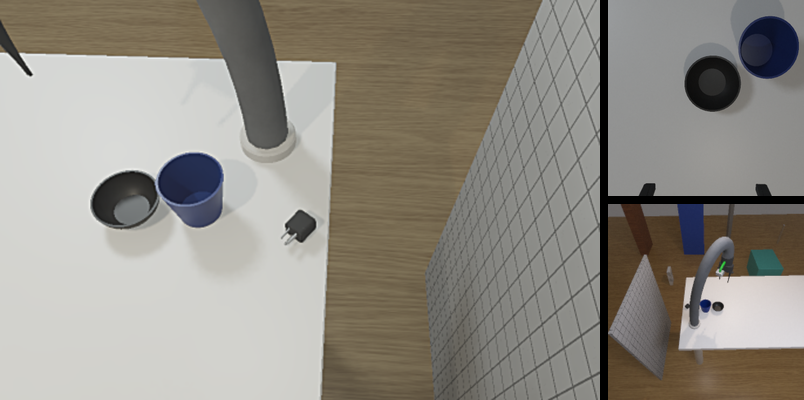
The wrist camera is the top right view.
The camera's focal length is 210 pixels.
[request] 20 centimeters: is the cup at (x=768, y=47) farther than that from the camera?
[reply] yep
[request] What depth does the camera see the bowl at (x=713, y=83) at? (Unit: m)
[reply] 0.394 meters
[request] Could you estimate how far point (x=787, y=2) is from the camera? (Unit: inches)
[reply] 14.7 inches
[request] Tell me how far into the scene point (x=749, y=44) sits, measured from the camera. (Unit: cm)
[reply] 38.1 centimeters
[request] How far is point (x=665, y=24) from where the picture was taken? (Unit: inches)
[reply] 14.9 inches
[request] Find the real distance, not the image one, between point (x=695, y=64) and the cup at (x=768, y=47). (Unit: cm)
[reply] 13.9 centimeters
